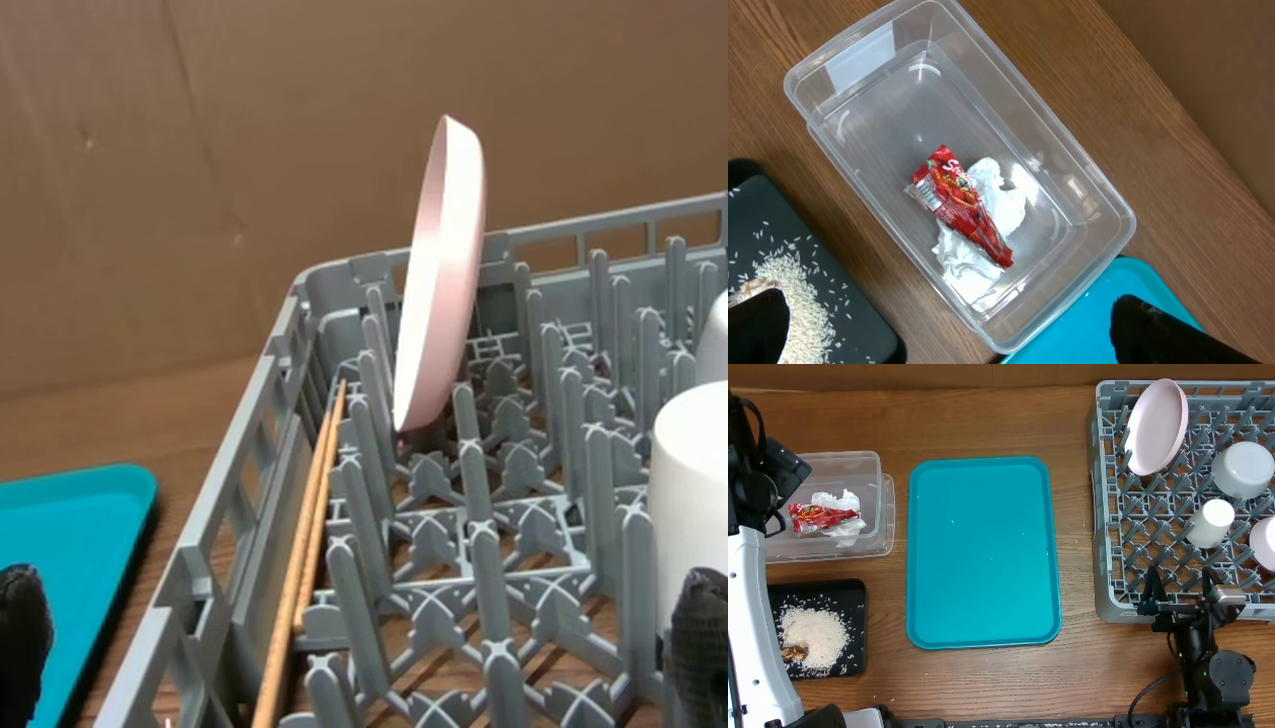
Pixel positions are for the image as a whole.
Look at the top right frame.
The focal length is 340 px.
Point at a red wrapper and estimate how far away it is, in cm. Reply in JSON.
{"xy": [966, 204], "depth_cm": 33.5}
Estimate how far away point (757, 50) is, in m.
0.40
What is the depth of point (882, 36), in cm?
33.9
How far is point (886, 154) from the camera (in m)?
0.40
